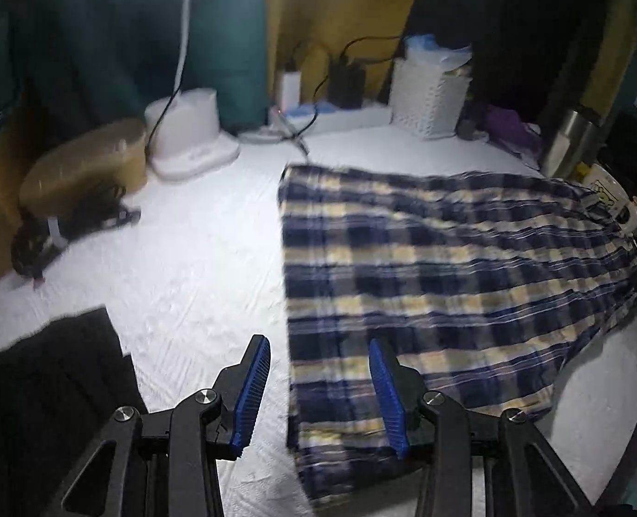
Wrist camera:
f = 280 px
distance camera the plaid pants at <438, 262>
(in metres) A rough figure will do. I'd estimate 0.20 m.
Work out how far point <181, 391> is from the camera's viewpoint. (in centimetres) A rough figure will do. Approximately 14 cm.
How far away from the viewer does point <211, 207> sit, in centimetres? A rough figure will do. The depth is 25 cm.
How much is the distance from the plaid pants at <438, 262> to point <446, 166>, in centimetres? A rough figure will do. They're about 21 cm apart.
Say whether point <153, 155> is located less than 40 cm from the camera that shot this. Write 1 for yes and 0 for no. 1
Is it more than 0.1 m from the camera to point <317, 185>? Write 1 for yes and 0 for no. 1
